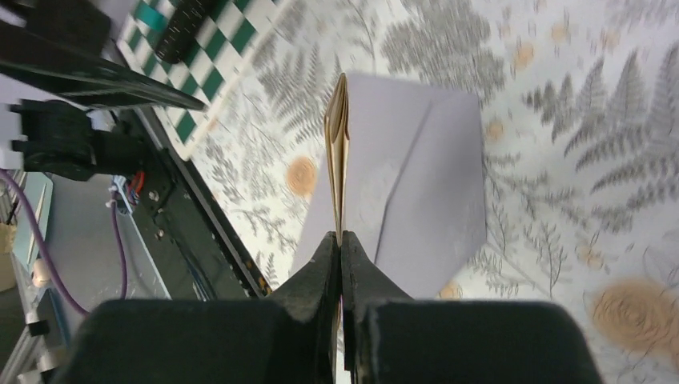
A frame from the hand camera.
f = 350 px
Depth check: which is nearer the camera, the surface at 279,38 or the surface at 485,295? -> The surface at 485,295.
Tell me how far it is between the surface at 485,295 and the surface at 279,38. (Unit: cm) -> Close to 33.9 cm.
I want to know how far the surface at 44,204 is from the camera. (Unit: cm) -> Maybe 71.8 cm.
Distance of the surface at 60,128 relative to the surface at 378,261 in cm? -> Straight line: 41.0 cm.
